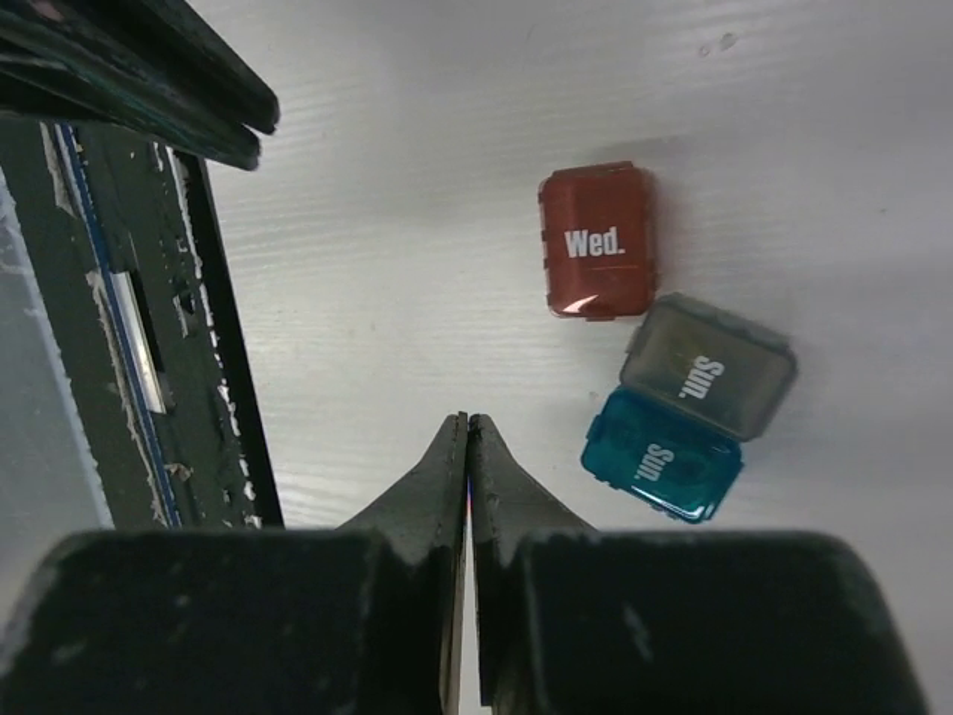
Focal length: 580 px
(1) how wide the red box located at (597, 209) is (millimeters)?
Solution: Approximately 29 millimeters.
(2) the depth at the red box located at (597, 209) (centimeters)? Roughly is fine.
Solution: Somewhere near 15 centimeters.
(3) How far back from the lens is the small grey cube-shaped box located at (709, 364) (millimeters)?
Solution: The depth is 150 millimeters.
